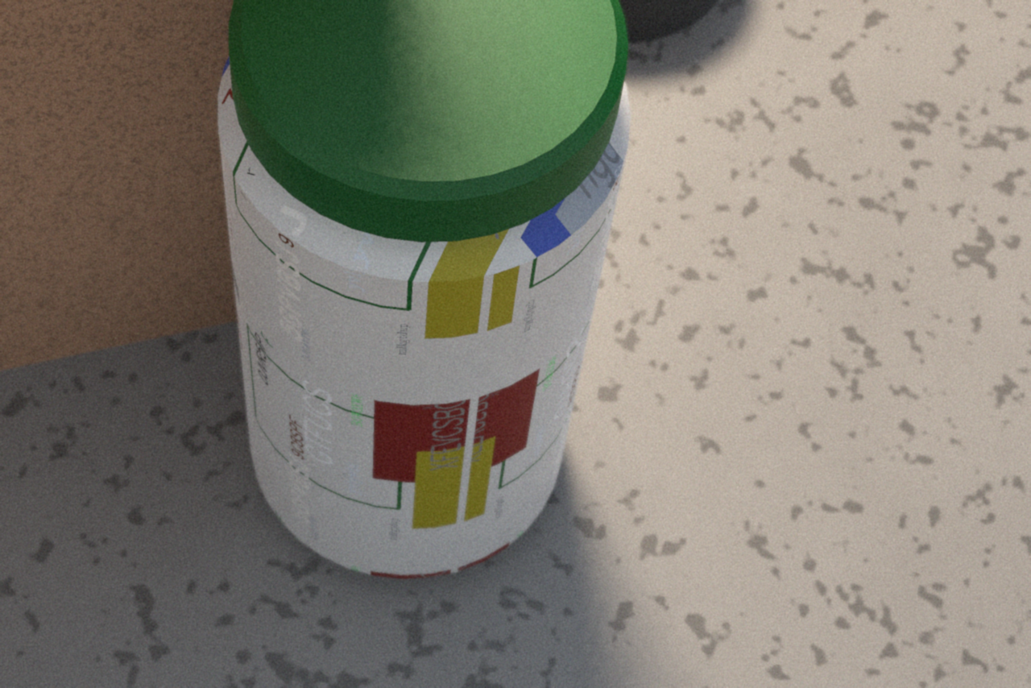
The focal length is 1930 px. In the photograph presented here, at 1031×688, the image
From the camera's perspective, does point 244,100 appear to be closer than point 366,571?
Yes

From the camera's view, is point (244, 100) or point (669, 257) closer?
point (244, 100)

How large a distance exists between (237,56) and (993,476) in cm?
20.9

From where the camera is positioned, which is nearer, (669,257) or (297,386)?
(297,386)

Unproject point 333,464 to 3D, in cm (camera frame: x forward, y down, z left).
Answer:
(35.3, 2.2, 3.3)

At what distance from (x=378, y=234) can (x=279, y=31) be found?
3.4 cm

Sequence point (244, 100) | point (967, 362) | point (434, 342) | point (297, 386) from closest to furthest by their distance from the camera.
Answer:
point (244, 100), point (434, 342), point (297, 386), point (967, 362)

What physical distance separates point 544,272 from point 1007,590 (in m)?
0.157

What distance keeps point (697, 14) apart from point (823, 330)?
0.296 ft

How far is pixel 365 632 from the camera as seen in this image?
1.284 feet

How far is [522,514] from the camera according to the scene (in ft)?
1.272

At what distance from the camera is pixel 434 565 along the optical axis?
15.24 inches

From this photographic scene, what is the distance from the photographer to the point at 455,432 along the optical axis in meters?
0.337

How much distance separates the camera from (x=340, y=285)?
0.297m

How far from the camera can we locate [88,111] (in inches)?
13.69

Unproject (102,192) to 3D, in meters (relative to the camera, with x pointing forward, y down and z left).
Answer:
(0.370, -0.029, 0.079)

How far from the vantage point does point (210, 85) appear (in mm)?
351

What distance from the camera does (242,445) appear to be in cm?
41.0

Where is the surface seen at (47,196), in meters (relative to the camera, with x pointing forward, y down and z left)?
(0.366, -0.028, 0.089)

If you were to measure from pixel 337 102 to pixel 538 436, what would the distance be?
9.7cm

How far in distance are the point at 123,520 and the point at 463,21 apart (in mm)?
156

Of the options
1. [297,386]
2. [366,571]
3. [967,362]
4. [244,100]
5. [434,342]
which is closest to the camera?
[244,100]

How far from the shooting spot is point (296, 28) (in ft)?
0.947
